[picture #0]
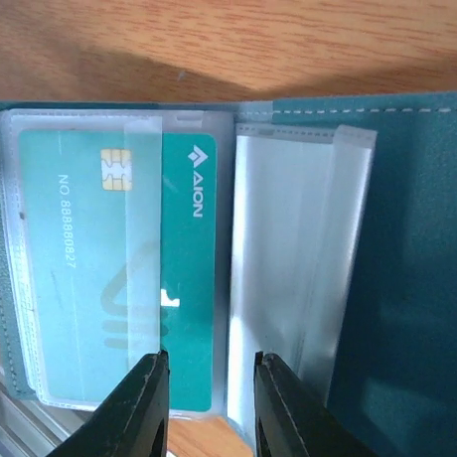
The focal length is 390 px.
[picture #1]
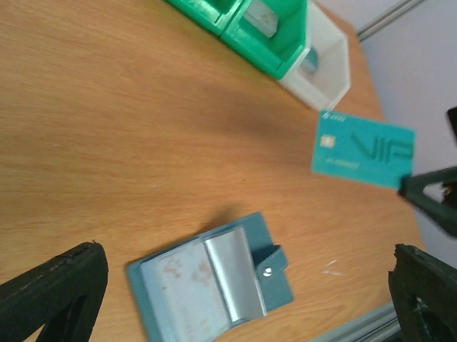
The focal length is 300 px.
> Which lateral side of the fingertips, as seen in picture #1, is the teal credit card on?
right
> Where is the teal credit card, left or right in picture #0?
left
